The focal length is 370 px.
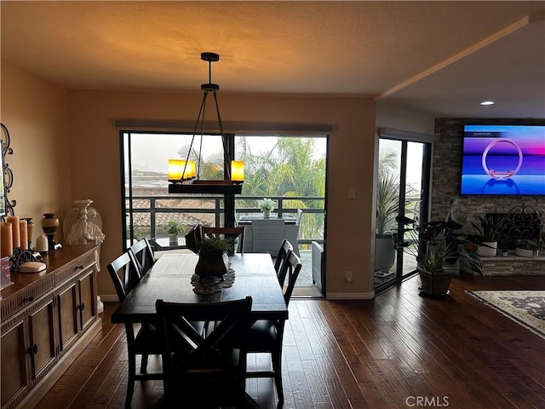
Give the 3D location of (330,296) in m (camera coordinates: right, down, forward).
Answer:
(0.71, 1.12, 4.55)

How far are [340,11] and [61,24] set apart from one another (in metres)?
1.63

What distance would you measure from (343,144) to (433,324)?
217 cm

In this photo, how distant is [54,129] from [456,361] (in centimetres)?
431

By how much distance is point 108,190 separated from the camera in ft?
14.0

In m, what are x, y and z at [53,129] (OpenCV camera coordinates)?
(-2.22, -0.75, 3.79)

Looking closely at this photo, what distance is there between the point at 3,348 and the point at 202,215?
8.60 ft

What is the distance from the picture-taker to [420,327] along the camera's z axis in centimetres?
370

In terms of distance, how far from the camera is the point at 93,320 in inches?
134

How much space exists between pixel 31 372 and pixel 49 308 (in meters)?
0.41

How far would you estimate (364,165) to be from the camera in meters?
4.47

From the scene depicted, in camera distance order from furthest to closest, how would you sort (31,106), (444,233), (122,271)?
(444,233)
(122,271)
(31,106)

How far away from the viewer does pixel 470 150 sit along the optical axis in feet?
18.6

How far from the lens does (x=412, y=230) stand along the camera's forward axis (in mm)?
4992

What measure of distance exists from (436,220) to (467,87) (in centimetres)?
266

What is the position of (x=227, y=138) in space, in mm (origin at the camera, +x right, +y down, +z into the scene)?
(-525, -774, 4395)

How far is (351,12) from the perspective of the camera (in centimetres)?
202

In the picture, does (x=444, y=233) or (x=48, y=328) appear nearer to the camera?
(x=48, y=328)

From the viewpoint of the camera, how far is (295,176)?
512 centimetres

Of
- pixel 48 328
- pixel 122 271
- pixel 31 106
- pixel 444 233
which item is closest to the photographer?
pixel 48 328

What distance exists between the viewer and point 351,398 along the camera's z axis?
2.56m

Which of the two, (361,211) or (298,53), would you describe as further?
(361,211)

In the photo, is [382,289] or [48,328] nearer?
[48,328]
